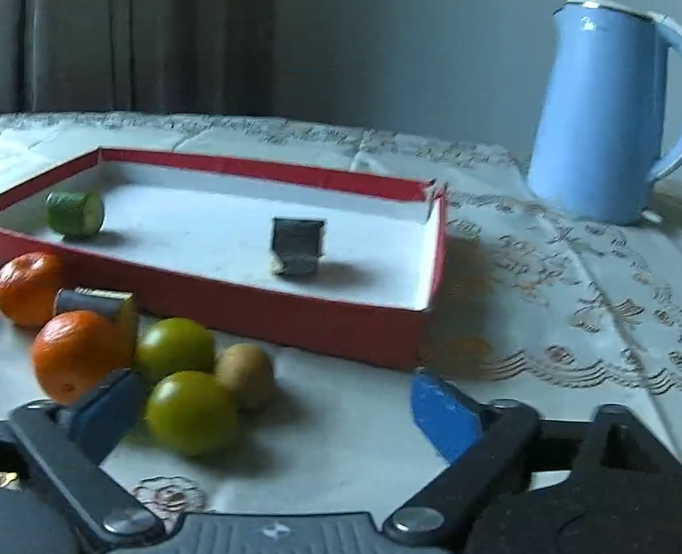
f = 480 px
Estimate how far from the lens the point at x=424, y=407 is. around 125 mm
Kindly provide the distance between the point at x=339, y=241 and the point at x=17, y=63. around 834 mm
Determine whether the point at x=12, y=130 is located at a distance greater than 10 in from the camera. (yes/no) yes
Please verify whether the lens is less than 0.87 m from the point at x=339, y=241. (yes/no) yes
